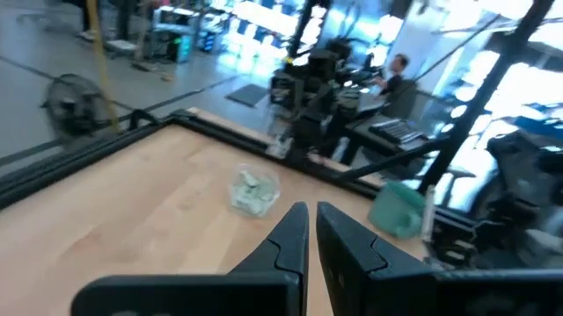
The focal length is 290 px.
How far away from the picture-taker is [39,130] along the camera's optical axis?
1942 millimetres

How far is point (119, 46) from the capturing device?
13.156 ft

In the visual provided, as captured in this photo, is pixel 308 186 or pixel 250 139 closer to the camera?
pixel 308 186

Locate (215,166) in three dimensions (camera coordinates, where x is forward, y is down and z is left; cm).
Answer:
(66.6, 1.2, 16.0)

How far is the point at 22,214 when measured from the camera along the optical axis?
0.382m

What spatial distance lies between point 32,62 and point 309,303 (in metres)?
3.752

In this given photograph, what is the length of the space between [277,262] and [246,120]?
3447 millimetres

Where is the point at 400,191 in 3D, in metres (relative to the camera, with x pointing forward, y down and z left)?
(0.701, 0.076, -0.289)

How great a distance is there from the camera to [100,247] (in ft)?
1.248

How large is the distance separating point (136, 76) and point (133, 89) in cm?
51.4

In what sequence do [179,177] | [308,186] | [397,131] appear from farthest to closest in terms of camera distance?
[397,131] → [308,186] → [179,177]

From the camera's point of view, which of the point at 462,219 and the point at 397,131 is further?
the point at 397,131

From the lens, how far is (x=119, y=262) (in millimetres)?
370

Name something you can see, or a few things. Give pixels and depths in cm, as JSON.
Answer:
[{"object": "mug", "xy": [396, 209], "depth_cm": 64.0}, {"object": "tub", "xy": [256, 192], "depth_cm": 59.1}]

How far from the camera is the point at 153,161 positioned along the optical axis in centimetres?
59.9

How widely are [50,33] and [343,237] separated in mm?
5228

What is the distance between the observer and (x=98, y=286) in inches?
1.39

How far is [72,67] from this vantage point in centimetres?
311.9
